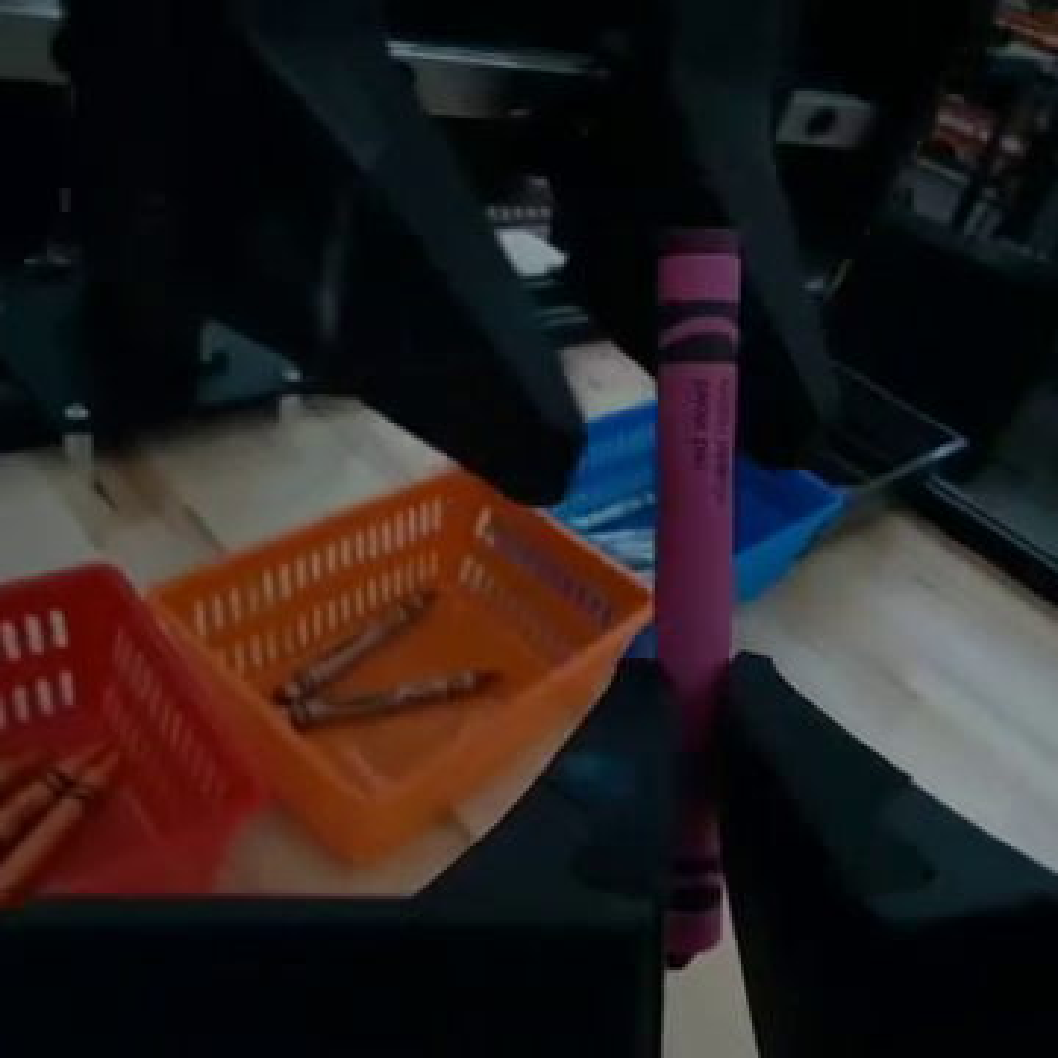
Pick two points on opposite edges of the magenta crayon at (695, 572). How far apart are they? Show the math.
Real size: about 7.5 cm
Edges: (692, 956), (699, 230)
Apparent size = sqrt((699 - 692)^2 + (956 - 230)^2) = 726 px
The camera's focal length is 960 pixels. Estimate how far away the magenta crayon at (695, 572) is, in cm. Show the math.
Depth = focal length * real size / apparent size = 960 * 7.5 / 726 = 9.9 cm
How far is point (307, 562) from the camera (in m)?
0.354
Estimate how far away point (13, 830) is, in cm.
27.9
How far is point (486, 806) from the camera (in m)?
0.343
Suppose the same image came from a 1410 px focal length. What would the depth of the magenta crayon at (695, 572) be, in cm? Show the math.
Depth = focal length * real size / apparent size = 1410 * 7.5 / 726 = 14.6 cm
